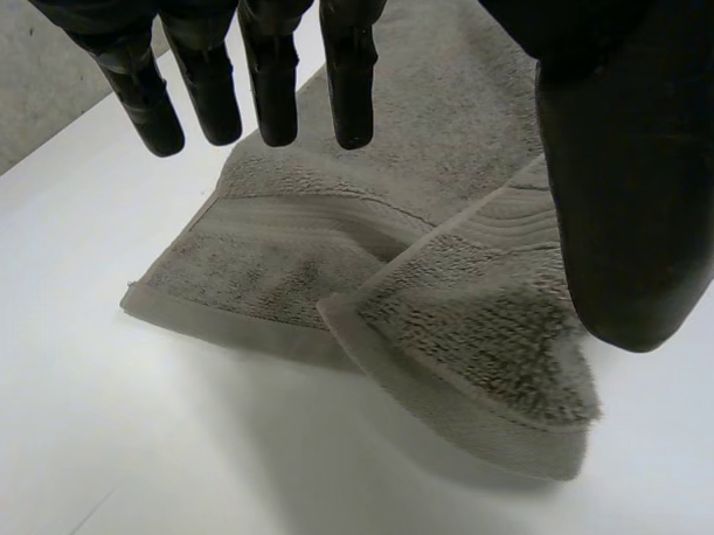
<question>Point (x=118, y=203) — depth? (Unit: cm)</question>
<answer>40.1 centimeters.</answer>
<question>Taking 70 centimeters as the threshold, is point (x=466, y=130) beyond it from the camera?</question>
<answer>No</answer>
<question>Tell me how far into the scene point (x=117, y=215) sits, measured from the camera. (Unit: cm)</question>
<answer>It's about 38.7 centimeters away.</answer>
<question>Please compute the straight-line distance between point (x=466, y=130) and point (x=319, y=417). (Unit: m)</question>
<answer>That's roughly 0.191 meters.</answer>
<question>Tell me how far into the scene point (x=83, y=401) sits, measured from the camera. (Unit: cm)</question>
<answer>The camera is 25.4 centimeters from point (x=83, y=401).</answer>
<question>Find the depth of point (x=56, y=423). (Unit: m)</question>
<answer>Point (x=56, y=423) sits about 0.251 meters away.</answer>
